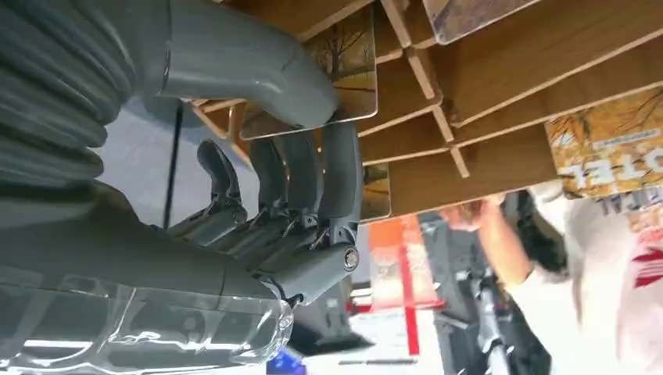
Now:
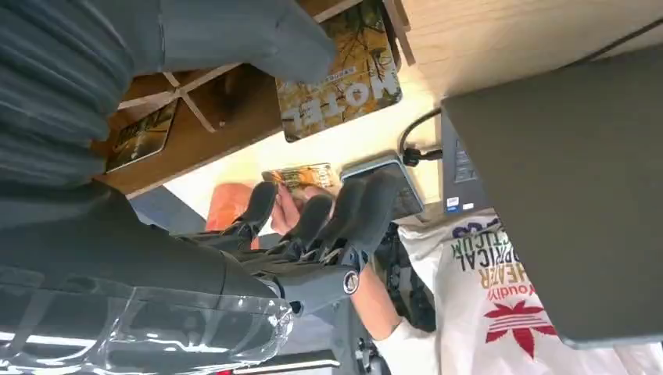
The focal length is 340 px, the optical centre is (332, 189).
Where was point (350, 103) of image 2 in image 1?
[652, 168]
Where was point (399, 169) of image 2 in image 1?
hidden
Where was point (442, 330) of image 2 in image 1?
[582, 276]
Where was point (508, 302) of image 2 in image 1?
[662, 246]
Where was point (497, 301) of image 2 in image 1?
[650, 245]
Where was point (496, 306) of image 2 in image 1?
[648, 250]
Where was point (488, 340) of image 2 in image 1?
[637, 285]
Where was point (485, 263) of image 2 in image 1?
[634, 206]
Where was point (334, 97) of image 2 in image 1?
[630, 159]
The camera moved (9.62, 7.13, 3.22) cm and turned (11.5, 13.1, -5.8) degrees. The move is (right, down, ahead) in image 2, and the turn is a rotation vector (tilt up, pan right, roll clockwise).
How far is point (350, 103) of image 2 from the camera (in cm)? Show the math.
Same point in image 1: (652, 168)
Lens distortion: small
With the camera's turn undone = (652, 168) rotated by (-11.5, -13.1, 5.8) degrees = (530, 259)
Disparity in x = 530 - 350 = 180 px
Pixels from centre = 530 - 332 = 198 px
Depth = (focal length · move right - pixels from centre · move ahead) / disparity = (340 · 9.62 - 198 · 3.22) / 180 = (3270.8 - 637.56) / 180 = 2633.24 / 180 = 14.6 cm
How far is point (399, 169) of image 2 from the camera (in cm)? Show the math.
Same point in image 1: hidden, so can't triangulate
Estimated depth ≈ 42.2 cm
